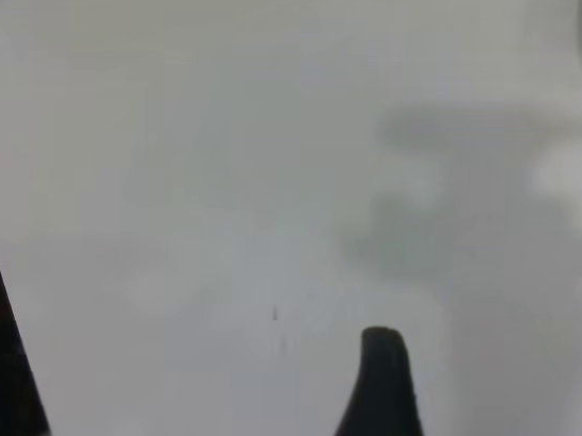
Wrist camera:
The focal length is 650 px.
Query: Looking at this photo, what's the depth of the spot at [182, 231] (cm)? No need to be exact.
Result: 49 cm
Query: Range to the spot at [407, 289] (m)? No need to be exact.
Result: 0.43 m
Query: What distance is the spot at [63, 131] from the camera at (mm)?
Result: 512 mm
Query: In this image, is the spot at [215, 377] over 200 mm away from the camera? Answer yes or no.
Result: yes
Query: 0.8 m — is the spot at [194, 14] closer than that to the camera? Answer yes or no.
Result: yes
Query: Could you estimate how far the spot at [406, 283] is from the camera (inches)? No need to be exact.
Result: 17 in
